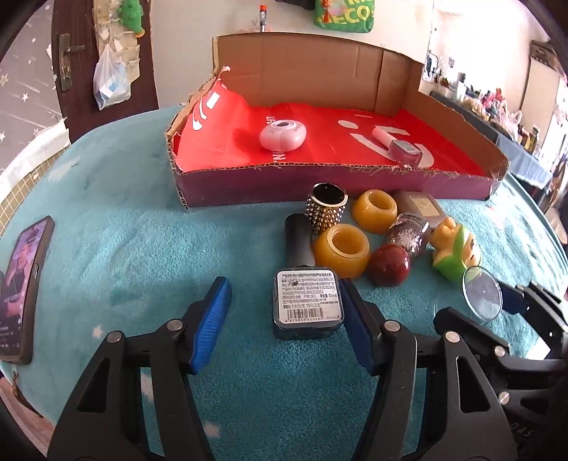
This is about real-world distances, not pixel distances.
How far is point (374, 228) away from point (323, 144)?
5.06 inches

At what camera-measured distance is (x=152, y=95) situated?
1035 millimetres

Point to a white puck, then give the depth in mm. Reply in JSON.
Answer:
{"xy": [283, 134], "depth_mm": 205}

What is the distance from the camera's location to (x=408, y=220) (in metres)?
0.132

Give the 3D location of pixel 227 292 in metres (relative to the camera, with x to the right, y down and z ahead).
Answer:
(-0.029, 0.035, 0.110)

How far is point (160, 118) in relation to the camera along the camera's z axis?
326mm

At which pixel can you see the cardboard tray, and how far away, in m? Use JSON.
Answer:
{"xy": [220, 198], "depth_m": 0.158}

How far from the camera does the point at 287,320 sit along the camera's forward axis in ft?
0.301

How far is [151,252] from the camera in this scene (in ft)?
0.431

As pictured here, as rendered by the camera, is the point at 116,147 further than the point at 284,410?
Yes

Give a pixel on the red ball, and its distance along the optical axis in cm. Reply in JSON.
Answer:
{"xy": [388, 264], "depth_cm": 11.4}

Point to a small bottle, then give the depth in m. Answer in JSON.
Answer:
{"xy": [403, 148], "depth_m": 0.213}

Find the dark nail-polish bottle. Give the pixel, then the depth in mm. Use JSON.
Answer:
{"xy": [307, 304], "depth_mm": 97}

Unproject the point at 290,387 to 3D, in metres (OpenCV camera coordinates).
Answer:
(0.004, 0.076, 0.083)

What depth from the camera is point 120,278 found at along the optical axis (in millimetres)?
115

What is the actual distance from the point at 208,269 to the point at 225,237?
1.04 inches

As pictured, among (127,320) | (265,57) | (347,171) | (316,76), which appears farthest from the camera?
(316,76)

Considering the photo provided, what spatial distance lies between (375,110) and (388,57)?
115mm

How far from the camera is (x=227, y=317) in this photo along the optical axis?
107 millimetres

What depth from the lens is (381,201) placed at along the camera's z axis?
15.9cm

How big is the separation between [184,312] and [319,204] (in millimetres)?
102

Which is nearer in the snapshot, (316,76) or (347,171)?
(347,171)
